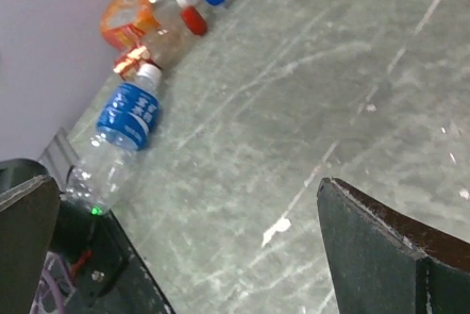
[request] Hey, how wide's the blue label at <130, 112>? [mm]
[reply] 66 mm wide.
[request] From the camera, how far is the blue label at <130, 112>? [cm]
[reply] Close to 59.6 cm.
